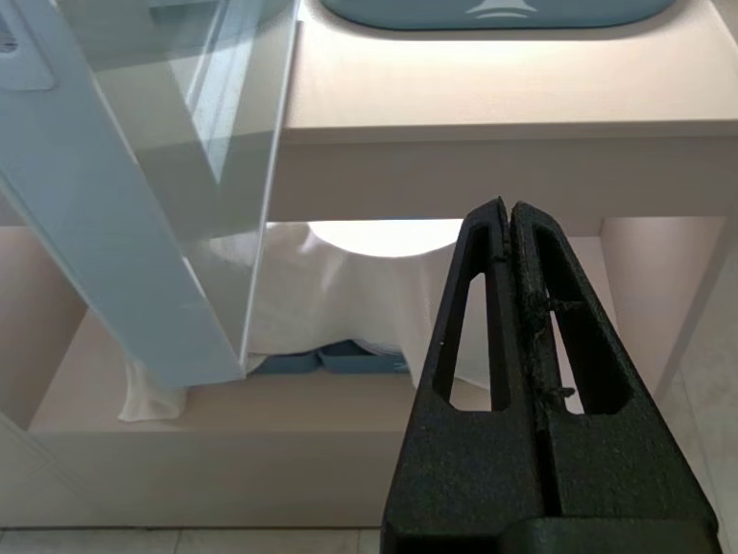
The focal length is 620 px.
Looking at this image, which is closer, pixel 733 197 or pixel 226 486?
pixel 733 197

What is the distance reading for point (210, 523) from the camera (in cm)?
116.2

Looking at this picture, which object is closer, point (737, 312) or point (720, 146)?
point (720, 146)

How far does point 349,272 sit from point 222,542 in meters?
0.68

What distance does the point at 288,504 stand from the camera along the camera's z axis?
106.5 centimetres

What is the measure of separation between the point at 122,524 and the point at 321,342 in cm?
61.4

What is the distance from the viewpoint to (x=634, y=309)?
2.587 ft

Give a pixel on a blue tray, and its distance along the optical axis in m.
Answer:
(503, 1), 0.495 m

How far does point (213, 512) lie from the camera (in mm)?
1108

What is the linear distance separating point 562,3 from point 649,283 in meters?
0.37

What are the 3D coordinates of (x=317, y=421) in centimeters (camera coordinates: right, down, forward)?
(-6.7, 19.3, 86.5)

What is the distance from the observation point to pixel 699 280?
55.2 centimetres

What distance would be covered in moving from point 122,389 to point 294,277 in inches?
13.59

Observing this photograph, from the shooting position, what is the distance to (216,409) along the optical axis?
35.06 inches

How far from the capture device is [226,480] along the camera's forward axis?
996 millimetres

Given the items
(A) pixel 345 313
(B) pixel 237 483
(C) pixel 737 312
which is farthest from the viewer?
(C) pixel 737 312

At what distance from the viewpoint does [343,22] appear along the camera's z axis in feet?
1.79

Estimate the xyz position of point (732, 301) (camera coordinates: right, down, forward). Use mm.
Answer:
(828, 57, 1339)
